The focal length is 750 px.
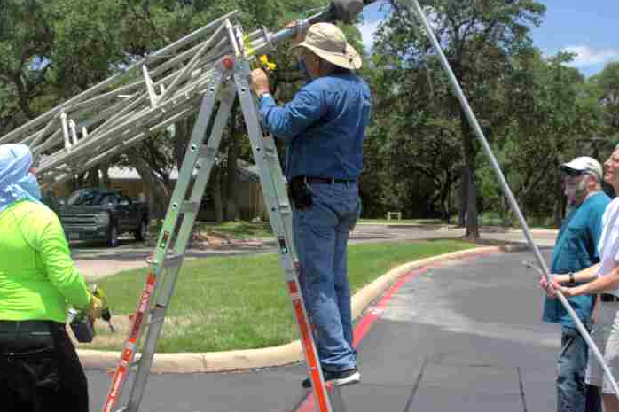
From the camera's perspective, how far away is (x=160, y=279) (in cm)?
396

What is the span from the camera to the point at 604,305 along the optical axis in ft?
13.2

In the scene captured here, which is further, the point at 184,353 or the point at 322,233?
the point at 184,353

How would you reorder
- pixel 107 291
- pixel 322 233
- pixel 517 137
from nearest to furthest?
pixel 322 233, pixel 107 291, pixel 517 137

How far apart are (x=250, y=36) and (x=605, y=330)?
2480 millimetres

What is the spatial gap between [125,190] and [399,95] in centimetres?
2714

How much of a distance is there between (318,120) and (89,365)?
13.8ft

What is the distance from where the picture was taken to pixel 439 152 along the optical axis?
50.7m

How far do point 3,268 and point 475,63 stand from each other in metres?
22.0

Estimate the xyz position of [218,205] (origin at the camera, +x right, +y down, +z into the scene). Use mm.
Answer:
(-4325, -43, 35411)

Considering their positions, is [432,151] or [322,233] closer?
[322,233]

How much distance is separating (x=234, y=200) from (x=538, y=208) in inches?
1232

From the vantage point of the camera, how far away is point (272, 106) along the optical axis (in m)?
3.63

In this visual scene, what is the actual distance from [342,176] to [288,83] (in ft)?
87.6

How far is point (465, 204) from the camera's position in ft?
138

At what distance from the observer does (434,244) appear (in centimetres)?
2187

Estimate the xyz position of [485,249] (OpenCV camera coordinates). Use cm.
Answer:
(529, 130, 2249)

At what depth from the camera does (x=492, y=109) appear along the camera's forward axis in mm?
24523

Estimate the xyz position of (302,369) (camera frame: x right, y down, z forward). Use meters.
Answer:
(-0.06, 1.54, 7.03)

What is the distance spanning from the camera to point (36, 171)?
4.22m

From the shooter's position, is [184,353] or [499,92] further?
[499,92]

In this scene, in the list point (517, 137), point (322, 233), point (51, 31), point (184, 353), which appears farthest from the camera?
point (517, 137)

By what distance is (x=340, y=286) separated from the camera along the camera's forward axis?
388cm
